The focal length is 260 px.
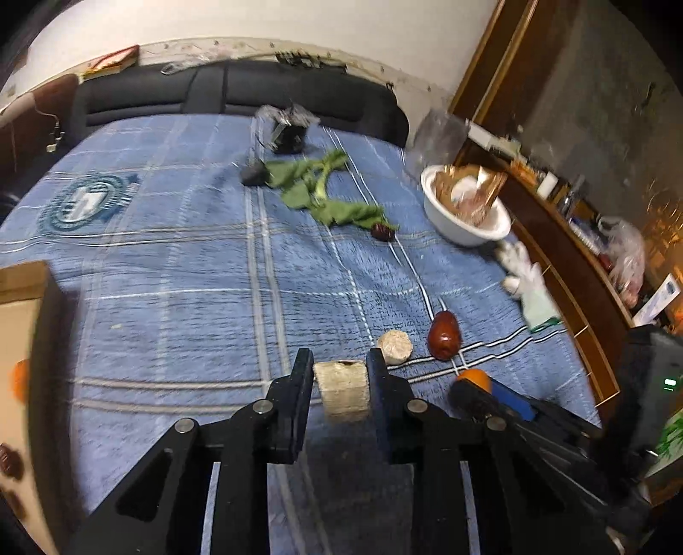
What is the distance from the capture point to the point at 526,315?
28.0 centimetres

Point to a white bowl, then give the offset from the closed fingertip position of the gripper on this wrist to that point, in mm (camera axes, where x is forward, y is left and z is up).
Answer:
[462,226], offset (162, -151, 110)

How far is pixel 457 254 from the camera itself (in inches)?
12.77

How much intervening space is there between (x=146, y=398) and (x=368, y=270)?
0.710 feet

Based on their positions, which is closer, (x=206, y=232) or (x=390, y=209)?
(x=206, y=232)

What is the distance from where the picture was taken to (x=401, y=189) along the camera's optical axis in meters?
0.389

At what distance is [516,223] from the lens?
66.4 cm

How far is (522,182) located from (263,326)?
0.837 meters

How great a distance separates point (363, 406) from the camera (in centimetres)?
10.9

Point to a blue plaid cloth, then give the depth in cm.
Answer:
(170,265), 18.6 cm

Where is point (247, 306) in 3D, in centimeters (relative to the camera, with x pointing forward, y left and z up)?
(18.5, 6.8, -1.4)

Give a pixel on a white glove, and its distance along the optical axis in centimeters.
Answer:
[527,278], 32.3 centimeters

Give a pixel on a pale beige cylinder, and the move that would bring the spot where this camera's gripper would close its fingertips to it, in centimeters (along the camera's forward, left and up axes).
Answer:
(345,391), offset (-1.9, -0.2, -1.2)

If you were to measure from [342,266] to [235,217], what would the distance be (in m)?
0.120

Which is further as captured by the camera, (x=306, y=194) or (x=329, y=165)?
(x=329, y=165)

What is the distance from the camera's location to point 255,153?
1.141ft

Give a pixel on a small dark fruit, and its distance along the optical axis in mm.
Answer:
[383, 232], 284 mm

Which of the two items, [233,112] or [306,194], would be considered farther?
[233,112]

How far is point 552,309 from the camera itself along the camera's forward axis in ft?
0.898

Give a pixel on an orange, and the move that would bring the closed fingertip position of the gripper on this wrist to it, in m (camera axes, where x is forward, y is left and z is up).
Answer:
(473, 376), offset (0.036, -0.098, -0.030)

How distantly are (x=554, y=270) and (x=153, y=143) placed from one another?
3.068 feet

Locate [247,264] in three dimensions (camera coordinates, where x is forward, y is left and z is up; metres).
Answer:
(0.210, 0.077, 0.019)

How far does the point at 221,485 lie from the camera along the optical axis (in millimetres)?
44
